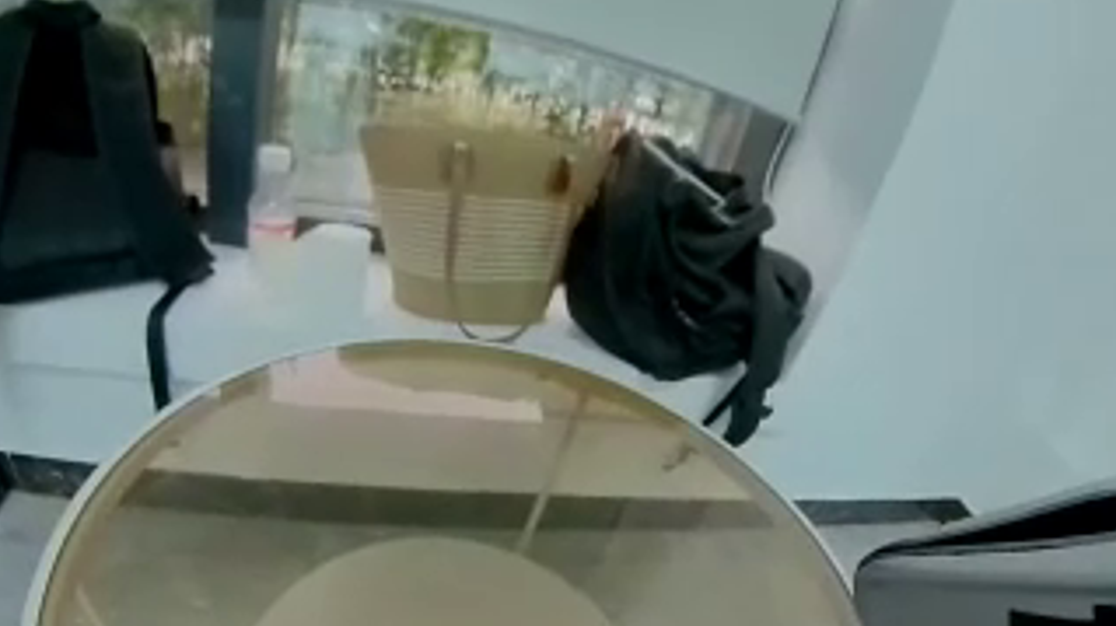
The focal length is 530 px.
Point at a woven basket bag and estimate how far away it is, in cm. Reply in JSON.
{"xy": [467, 218], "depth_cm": 64.8}
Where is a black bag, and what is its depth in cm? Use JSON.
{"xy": [676, 278], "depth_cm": 64.3}
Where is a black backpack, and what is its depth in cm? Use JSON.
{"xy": [57, 166], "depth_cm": 51.5}
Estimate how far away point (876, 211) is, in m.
0.68
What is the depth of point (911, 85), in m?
0.58
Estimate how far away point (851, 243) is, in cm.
71.3
